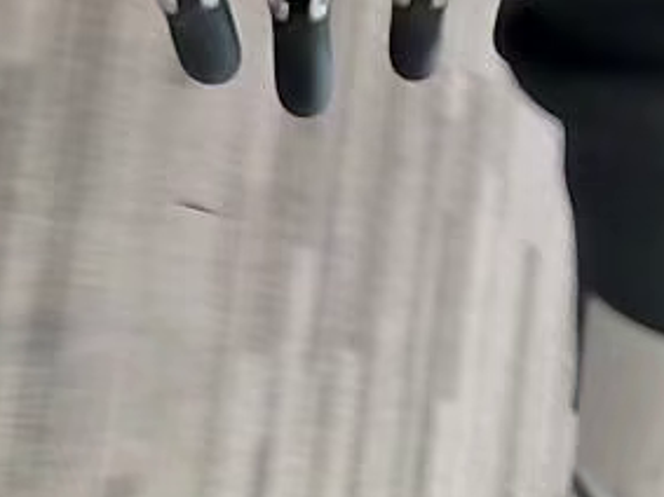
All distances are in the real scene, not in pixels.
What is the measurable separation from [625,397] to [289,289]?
62.4 cm

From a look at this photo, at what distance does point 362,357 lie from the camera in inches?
28.98

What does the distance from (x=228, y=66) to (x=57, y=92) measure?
44.6 cm

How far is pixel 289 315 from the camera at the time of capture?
2.260 feet

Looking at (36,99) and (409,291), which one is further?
(409,291)

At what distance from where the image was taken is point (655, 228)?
6.0 cm

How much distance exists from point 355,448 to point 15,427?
0.323m

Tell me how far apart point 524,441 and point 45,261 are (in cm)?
57.6

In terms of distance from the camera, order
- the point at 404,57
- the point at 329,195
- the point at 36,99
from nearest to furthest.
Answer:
the point at 404,57
the point at 36,99
the point at 329,195

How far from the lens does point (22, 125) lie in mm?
561

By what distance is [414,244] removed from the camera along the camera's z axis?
2.494ft

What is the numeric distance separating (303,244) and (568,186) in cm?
62.7

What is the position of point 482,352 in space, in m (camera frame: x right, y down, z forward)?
(0.175, 0.119, 0.812)

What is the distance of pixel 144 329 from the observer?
0.616 metres

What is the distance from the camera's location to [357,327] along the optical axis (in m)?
0.731

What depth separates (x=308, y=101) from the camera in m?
0.169

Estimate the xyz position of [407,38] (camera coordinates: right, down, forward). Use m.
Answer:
(0.018, -0.051, 0.169)

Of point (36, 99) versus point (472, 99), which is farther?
point (472, 99)

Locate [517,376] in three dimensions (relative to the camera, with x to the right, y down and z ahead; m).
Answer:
(0.222, 0.151, 0.837)

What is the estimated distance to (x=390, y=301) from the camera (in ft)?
2.460

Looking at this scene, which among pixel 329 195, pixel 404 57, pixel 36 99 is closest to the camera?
pixel 404 57

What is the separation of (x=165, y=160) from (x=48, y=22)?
139mm
